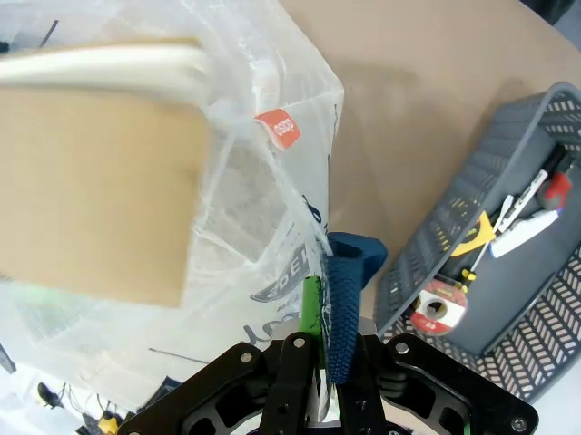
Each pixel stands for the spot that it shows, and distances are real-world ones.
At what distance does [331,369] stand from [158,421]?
0.056m

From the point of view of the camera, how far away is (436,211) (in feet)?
1.100

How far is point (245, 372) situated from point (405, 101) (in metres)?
0.325

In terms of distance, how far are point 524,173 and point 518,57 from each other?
138 mm

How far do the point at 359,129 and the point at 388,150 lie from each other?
0.040 m

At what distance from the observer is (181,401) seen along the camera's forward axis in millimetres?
84

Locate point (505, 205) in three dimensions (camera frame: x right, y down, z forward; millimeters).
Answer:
(245, -22, 323)

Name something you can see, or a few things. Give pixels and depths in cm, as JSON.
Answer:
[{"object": "tape roll", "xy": [435, 304], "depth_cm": 35.1}]

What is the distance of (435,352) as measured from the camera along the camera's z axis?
0.314ft

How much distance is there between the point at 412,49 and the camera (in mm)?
308

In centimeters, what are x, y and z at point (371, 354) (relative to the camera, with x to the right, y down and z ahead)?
(2.7, 4.4, 10.4)

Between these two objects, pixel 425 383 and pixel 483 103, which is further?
pixel 483 103

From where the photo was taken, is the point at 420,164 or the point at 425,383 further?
the point at 420,164

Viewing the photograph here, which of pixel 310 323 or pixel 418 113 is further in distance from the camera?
pixel 418 113

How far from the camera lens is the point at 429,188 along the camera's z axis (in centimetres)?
35.2

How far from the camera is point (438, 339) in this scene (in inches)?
15.79

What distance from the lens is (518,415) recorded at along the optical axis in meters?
0.064

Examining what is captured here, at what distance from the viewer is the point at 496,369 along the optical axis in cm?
34.9
